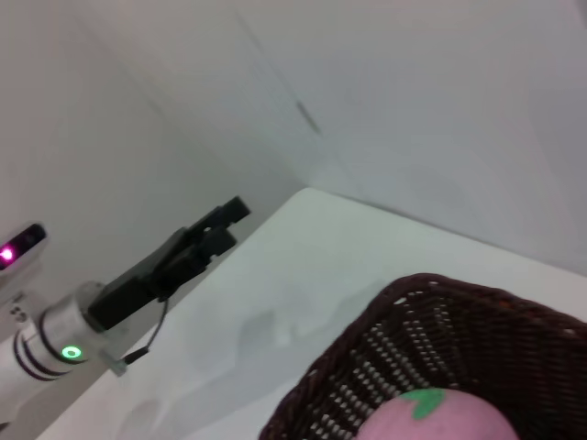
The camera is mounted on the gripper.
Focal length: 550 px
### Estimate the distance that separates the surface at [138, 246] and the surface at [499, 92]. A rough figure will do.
about 79 cm

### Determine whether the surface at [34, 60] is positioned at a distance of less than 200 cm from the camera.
yes

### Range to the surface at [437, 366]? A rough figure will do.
about 42 cm

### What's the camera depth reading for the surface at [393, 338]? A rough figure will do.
about 41 cm

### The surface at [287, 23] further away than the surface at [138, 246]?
no

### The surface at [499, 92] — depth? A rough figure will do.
about 35 cm

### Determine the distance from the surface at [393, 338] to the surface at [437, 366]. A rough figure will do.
about 4 cm

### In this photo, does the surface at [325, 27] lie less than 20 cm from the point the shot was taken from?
no

